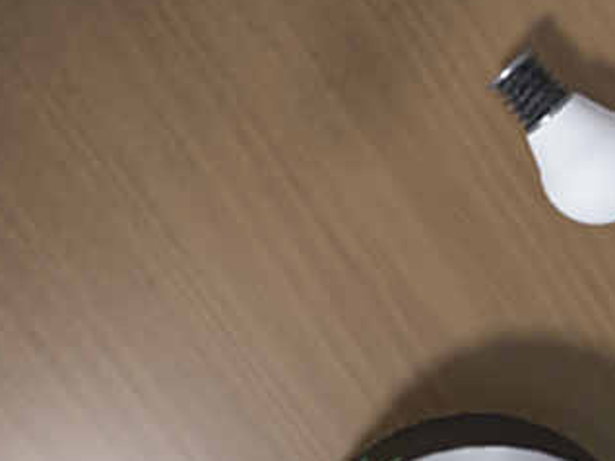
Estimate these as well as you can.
The surface at (565, 128) — depth? Report lengths in m.
=> 0.184
Depth to the bulb seen at (579, 144), please. Report lengths in m.
=> 0.183
What's the z-distance of the surface at (115, 250) from the camera? Report lengths in m.
=> 0.215
The surface at (144, 138) and the bulb seen at (579, 144): distance? Report lengths in m.
=> 0.098
Could you tell me how far apart the surface at (129, 277) and the surface at (472, 276) really are? Report lengths in m.
=> 0.080
